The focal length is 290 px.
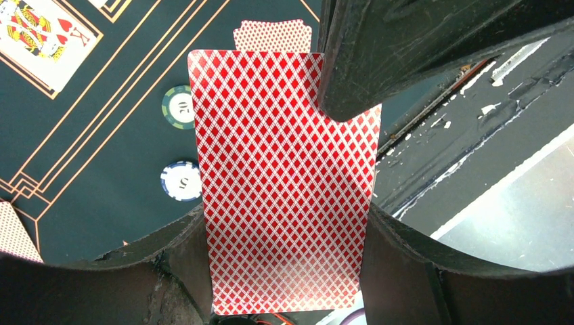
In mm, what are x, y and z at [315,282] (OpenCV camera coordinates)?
(10, 49, 123)

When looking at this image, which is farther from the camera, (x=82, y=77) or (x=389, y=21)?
(x=82, y=77)

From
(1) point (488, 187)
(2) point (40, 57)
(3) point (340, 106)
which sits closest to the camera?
(3) point (340, 106)

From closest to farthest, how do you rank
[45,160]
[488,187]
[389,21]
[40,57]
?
1. [389,21]
2. [40,57]
3. [45,160]
4. [488,187]

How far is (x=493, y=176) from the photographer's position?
1.065 ft

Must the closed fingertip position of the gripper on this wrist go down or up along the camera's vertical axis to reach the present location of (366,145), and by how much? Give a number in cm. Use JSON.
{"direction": "up", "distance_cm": 2.4}

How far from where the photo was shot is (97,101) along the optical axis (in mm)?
268

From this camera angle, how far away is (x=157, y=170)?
11.59 inches

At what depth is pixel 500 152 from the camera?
0.315 m

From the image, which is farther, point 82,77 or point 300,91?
point 82,77

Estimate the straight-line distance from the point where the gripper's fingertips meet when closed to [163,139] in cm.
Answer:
18.8

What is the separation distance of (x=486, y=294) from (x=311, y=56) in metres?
0.072

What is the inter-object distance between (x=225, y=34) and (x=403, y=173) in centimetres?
22.8

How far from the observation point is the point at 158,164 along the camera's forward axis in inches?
11.50

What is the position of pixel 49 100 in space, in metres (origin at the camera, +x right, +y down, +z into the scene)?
(-0.222, -0.059, 0.264)

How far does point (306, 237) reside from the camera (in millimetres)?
114

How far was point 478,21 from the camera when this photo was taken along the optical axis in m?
0.070

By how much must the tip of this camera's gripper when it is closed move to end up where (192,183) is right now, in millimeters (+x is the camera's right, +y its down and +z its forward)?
(-97, 1, 138)

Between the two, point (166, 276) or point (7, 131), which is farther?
point (7, 131)

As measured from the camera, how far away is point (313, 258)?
11.8cm

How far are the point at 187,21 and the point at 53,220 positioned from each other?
247 mm

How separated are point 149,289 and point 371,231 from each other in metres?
0.079

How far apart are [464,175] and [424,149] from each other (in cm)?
5.7

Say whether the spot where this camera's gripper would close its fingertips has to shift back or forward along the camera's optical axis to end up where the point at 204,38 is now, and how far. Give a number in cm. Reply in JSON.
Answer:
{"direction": "forward", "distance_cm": 10.8}

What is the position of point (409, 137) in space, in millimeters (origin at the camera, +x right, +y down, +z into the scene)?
(123, -29, 306)

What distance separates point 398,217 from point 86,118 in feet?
1.096

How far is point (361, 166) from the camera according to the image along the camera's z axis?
105mm
